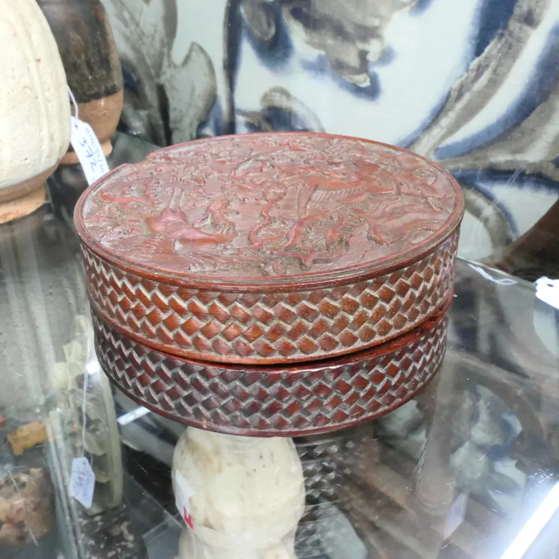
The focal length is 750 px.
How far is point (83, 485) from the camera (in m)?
0.367
